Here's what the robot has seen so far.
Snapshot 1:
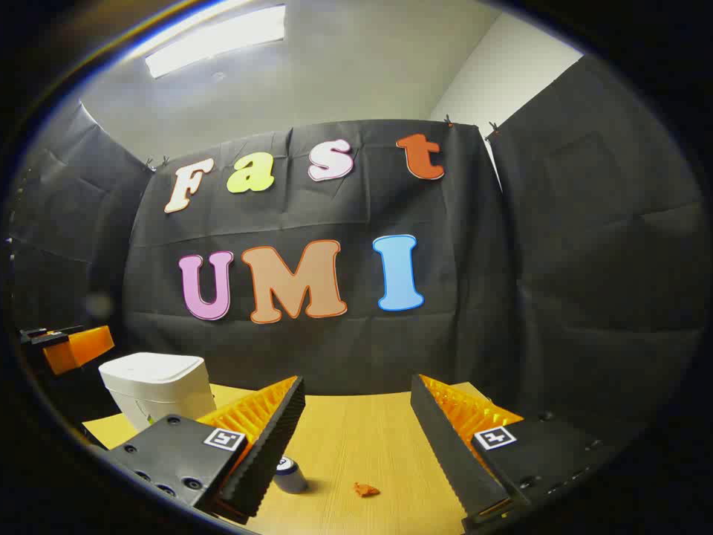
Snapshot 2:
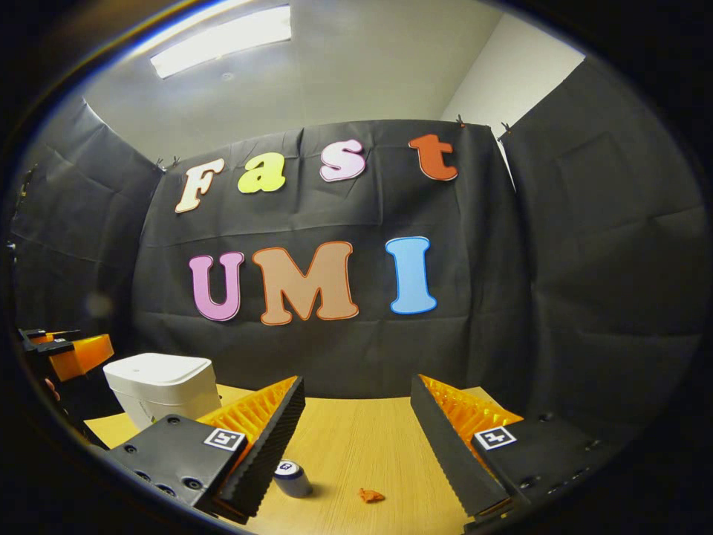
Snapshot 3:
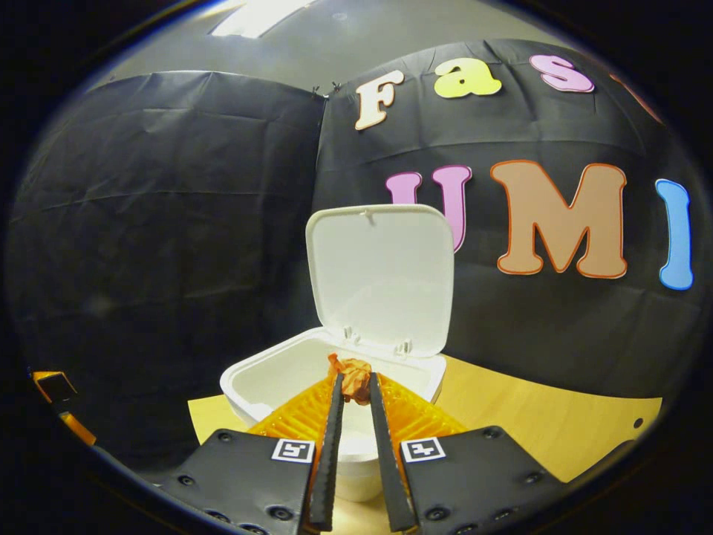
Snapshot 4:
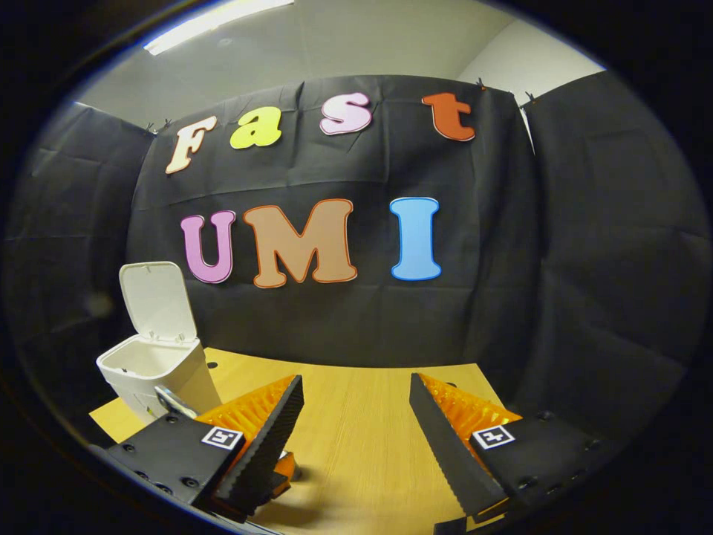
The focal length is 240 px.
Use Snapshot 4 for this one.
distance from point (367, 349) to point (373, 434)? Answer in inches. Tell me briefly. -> The distance is about 15.5 in.
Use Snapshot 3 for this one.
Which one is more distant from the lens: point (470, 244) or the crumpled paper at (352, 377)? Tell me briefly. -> My answer is point (470, 244).
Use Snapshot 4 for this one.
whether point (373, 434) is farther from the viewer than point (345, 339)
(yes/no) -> No.
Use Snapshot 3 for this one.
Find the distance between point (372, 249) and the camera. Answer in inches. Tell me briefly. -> Approximately 11.4 in.
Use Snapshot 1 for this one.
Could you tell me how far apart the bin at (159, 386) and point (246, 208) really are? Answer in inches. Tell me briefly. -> About 35.0 in.
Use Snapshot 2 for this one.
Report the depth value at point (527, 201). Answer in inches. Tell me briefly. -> Its depth is about 32.9 in.
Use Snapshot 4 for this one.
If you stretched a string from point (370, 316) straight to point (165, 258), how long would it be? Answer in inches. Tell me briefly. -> 37.9 in or so.
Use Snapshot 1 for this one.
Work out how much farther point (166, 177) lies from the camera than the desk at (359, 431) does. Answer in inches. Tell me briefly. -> by 18.7 in
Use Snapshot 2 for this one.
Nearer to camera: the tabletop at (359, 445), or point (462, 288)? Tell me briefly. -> That's the tabletop at (359, 445).
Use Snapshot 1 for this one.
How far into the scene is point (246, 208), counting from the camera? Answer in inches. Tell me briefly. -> I'd estimate 37.5 in.
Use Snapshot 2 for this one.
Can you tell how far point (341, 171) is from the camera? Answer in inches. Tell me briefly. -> I'd say 38.9 in.
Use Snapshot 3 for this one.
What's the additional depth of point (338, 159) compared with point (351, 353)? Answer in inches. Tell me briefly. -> I'd say 31.0 in.
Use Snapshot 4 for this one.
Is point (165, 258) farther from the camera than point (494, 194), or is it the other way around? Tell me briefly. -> Point (165, 258), I'd say.
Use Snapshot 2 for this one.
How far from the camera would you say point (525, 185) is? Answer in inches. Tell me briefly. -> Point (525, 185) sits about 32.8 in away.
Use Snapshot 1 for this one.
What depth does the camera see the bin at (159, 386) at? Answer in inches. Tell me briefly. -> 9.3 in or so.
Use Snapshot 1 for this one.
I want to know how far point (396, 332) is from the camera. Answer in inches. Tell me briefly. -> Depth: 33.1 in.
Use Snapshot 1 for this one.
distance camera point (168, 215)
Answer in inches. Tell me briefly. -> 38.0 in.
